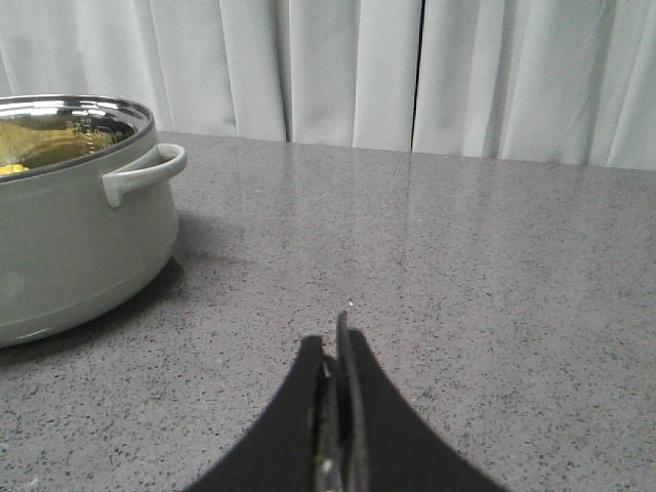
Does the surface at 201,205 lie farther from the camera than the surface at 402,141? True or false? False.
When you look at this picture and think about how far things are from the camera, which would you say is nearer, the surface at 395,281 or the surface at 139,34? The surface at 395,281.
Is distance camera to the surface at 38,83 smaller than 440mm? True or false? False.
Which of these two is further from the camera: the surface at 565,168, the surface at 362,365? The surface at 565,168.
